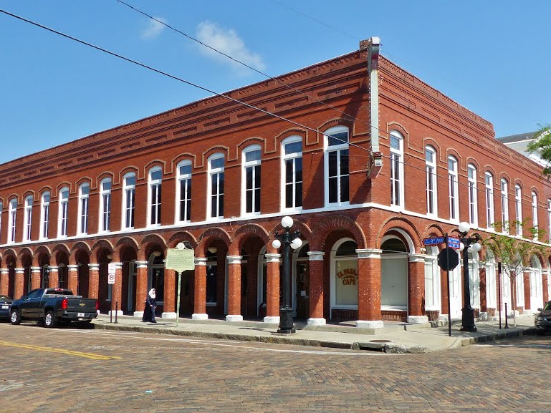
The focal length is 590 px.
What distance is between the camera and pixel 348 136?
21747mm

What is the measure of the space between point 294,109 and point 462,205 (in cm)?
920

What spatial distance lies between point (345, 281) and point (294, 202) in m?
3.96

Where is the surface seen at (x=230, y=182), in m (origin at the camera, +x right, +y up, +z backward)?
(-1.92, 1.04, -25.23)

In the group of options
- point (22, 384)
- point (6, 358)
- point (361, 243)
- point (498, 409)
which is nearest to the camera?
point (498, 409)

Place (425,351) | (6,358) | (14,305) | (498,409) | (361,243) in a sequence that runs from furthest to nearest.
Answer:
1. (14,305)
2. (361,243)
3. (425,351)
4. (6,358)
5. (498,409)

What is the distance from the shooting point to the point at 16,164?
126 feet

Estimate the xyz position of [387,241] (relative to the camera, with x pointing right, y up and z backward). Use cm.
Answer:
(456, -143, -2422)

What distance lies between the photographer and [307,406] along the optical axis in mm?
8114

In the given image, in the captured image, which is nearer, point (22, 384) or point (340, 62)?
point (22, 384)

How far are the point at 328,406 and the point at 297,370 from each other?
3.37 m

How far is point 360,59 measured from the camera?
70.1 ft

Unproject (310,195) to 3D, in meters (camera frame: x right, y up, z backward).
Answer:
(1.32, 0.43, -22.39)

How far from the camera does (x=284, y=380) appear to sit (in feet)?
33.6

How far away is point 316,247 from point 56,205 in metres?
19.1

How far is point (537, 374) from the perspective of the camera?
445 inches

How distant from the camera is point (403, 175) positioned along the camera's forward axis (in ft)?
74.2

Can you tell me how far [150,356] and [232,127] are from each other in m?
13.5

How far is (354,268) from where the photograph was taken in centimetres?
2389

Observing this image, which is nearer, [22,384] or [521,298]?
[22,384]

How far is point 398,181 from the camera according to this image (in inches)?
885

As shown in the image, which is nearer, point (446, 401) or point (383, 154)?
point (446, 401)

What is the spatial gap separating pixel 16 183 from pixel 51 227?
5736mm
